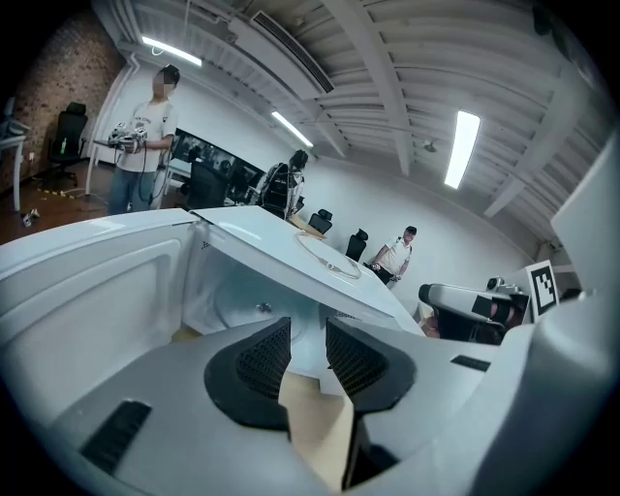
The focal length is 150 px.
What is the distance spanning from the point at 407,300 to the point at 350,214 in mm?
2151

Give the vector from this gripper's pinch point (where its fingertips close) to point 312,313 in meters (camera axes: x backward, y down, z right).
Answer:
(-0.312, 0.145, -0.006)

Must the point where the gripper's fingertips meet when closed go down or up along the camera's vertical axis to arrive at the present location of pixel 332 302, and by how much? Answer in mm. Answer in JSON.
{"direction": "down", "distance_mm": 28}

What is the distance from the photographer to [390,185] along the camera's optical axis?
8.969 ft

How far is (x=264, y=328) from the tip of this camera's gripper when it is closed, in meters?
0.04

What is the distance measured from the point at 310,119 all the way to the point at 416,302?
13.695 feet

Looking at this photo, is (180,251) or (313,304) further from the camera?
(313,304)

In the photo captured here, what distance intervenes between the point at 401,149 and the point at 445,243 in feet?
5.85

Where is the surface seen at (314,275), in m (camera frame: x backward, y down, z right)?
(-0.201, 0.038, 0.004)

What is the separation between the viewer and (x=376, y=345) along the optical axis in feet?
0.20

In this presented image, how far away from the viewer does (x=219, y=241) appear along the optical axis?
0.585ft

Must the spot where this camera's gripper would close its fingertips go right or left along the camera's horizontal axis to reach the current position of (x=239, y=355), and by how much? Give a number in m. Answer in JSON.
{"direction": "left", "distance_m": 0.044}

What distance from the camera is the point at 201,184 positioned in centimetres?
133.2

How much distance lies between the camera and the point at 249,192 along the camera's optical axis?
4.02 metres

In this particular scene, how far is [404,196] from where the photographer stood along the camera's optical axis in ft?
8.39

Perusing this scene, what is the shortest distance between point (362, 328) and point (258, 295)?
0.37 meters

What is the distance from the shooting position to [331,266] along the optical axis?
0.25 metres

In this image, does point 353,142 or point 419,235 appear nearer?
point 419,235

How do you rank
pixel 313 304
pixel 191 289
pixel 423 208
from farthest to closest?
pixel 423 208 → pixel 313 304 → pixel 191 289

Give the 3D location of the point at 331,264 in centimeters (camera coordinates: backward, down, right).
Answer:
(-24.9, 2.9, 3.5)

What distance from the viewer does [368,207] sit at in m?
3.00

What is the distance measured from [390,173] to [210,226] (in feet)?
11.43

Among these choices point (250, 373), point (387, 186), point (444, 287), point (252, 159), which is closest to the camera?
point (250, 373)

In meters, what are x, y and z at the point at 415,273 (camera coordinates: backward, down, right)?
(-2.320, 0.465, 1.877)

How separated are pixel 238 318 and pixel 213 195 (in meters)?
1.65

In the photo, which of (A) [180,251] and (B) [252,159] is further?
(B) [252,159]

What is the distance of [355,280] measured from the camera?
0.28 metres
